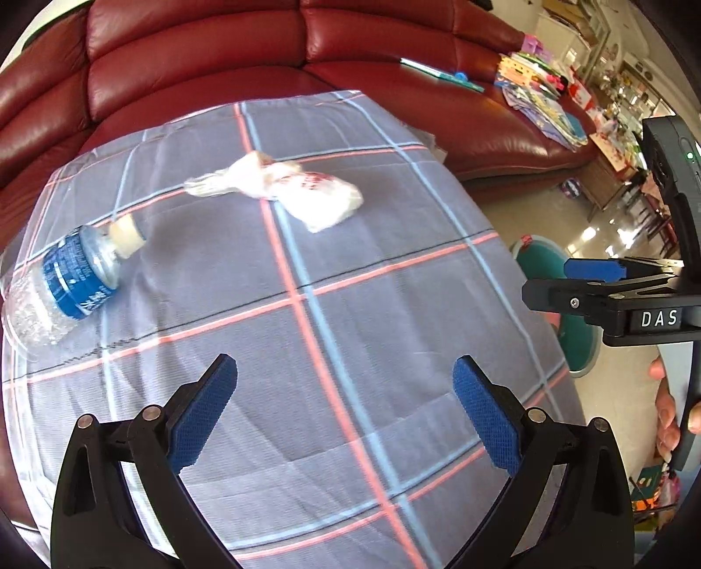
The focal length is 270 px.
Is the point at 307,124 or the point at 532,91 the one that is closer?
the point at 307,124

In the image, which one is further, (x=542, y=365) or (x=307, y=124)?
(x=307, y=124)

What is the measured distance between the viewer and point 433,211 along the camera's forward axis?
0.251m

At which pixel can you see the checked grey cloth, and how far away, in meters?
(350, 315), 0.188 meters

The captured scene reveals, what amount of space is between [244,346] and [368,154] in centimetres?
24.2

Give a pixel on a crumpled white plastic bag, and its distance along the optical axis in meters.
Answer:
(280,187), 0.204 meters

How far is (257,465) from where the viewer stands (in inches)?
5.17

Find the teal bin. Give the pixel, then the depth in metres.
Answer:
[539,258], 0.373 metres

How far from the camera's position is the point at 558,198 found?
4.116 feet

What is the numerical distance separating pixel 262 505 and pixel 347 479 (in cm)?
5.7

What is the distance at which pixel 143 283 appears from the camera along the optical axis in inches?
6.84

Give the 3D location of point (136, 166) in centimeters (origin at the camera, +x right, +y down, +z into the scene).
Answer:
(-25.5, -14.6, 23.7)

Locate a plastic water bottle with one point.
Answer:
(65, 280)

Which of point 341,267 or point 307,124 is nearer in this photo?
point 341,267

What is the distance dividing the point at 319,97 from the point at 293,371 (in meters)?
0.429

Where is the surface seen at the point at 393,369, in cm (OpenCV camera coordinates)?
(3.5, 5.7, 17.3)

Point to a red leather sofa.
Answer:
(218, 57)

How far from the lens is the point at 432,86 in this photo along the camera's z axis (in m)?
0.618

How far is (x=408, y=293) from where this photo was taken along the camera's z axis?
20.3cm

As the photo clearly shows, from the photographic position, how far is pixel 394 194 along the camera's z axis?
9.99 inches

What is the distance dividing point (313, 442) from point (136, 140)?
46.8 centimetres

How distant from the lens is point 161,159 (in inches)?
9.68
